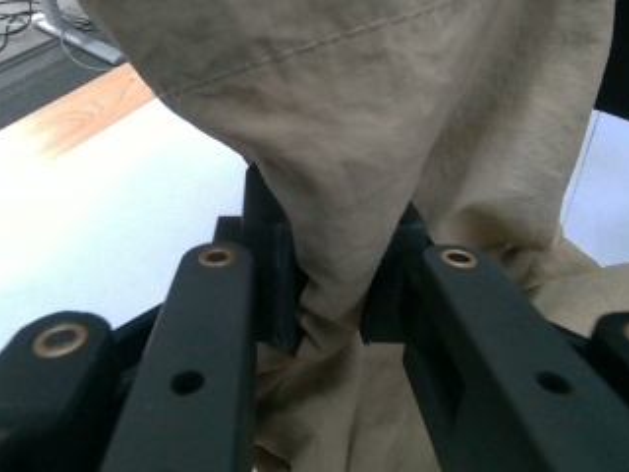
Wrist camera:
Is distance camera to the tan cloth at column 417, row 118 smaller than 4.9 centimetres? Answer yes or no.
no
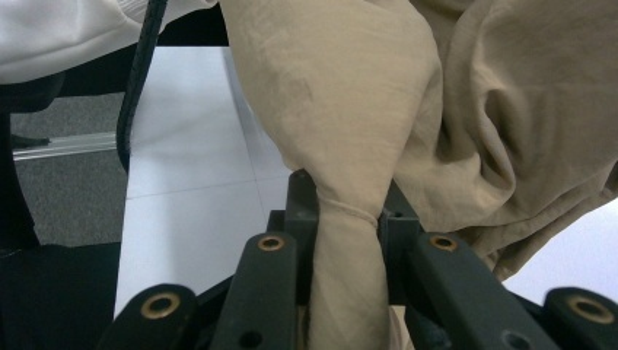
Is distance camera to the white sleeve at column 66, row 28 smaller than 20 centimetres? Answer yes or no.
no
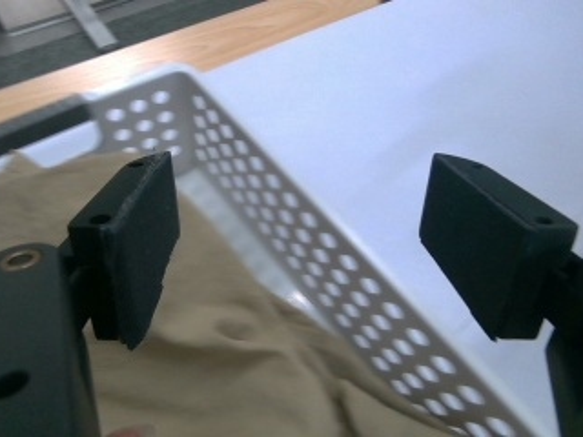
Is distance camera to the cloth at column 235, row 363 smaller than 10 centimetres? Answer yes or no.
no
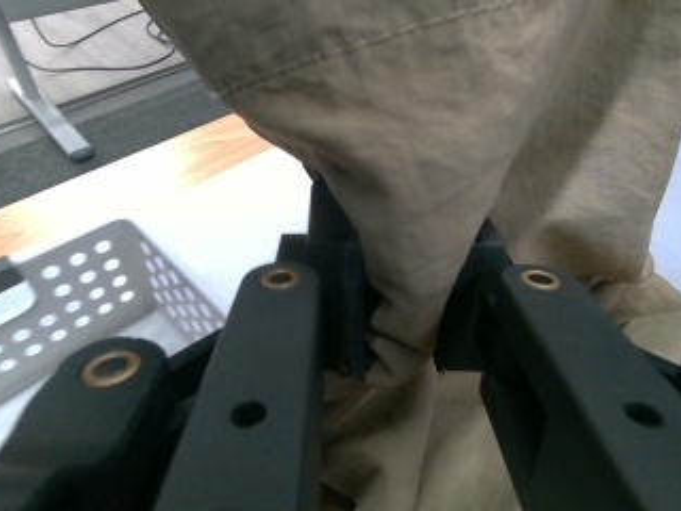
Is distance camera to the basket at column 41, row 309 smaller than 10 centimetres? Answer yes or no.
no
